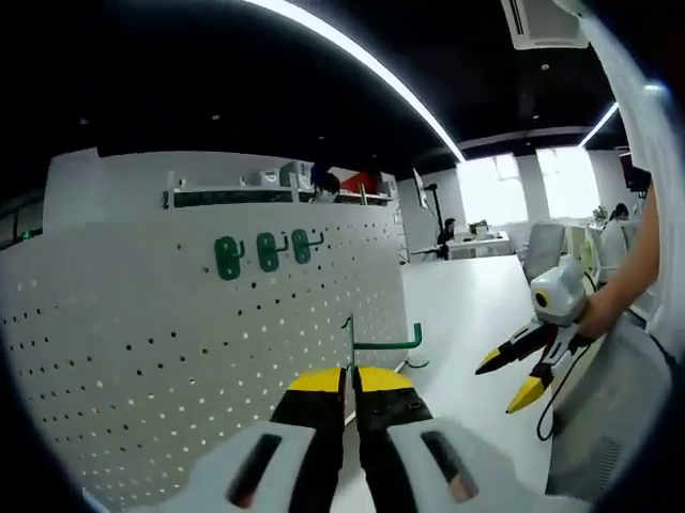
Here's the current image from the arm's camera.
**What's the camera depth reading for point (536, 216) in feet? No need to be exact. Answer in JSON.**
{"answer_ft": 13}

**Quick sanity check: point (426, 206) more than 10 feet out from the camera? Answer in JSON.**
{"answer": false}

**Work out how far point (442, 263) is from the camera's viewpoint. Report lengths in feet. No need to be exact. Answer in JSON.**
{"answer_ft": 6}

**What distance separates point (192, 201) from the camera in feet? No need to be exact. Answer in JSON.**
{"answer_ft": 6}

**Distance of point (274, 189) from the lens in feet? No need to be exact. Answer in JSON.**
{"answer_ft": 8}

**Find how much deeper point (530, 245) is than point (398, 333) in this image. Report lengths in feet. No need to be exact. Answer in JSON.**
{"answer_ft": 2}

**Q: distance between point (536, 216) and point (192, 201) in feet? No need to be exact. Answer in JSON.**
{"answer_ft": 21}

